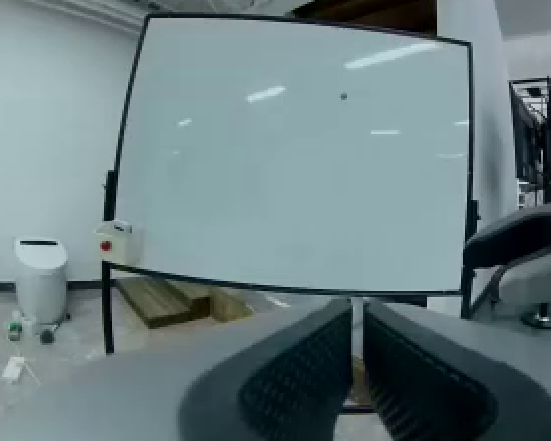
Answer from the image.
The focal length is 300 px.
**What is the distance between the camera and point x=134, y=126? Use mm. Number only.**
1000

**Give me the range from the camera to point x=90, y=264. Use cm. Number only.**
292.5

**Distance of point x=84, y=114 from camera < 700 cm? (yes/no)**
Yes

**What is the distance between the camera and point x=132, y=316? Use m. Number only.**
2.501

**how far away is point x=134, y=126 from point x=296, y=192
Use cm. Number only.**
60.0

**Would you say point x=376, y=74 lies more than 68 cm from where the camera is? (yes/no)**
Yes

